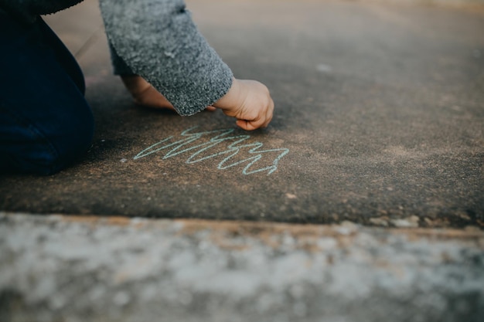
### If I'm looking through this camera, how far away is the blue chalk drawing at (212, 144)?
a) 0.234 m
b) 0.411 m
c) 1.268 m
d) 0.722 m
d) 0.722 m

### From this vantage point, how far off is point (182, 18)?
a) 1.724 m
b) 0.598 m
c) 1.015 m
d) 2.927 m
b) 0.598 m

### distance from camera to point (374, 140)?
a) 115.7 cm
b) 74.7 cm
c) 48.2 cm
b) 74.7 cm

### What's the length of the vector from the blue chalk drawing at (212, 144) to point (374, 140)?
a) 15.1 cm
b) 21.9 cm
b) 21.9 cm

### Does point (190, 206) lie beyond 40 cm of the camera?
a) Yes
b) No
a) Yes

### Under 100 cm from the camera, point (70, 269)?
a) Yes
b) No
a) Yes

